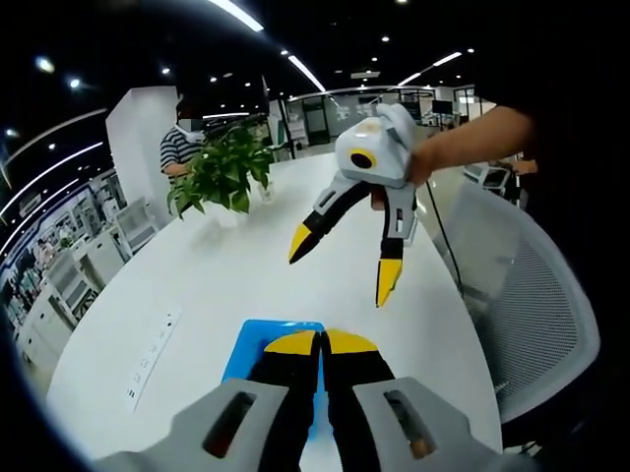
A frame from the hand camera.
Need to know the nearer one: point (210, 367) or point (442, 113). Answer: point (210, 367)
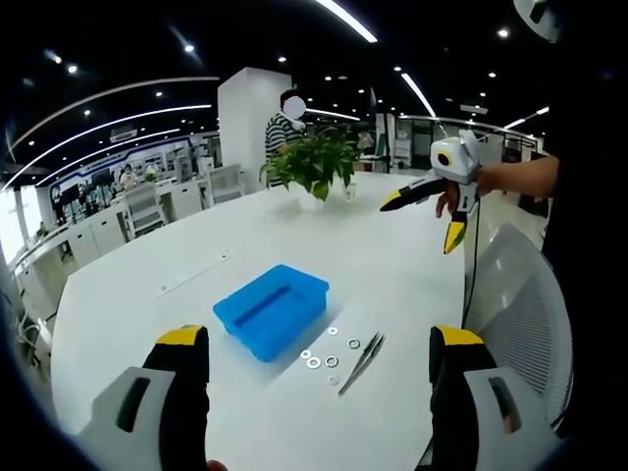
Need to know the nearer one: point (232, 114) or point (190, 244). Answer: point (190, 244)
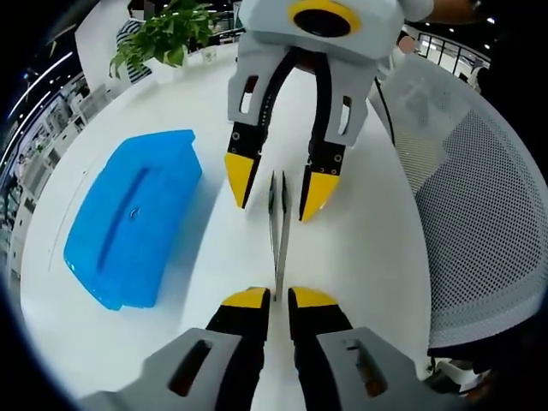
Need to know the nearer one: point (175, 92) or point (283, 275). Answer: point (283, 275)
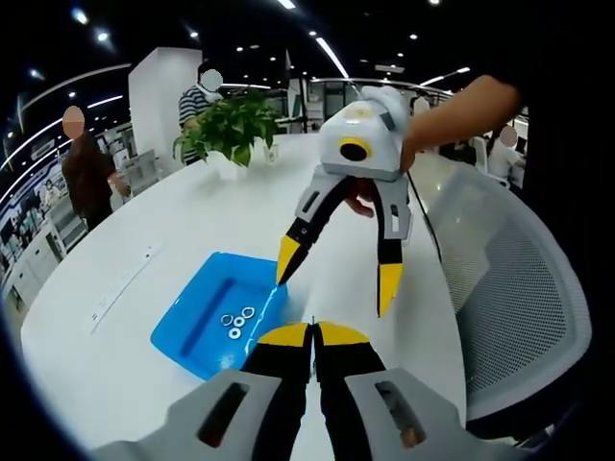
Need to know the nearer one: point (175, 330) or point (317, 154). Answer: point (175, 330)
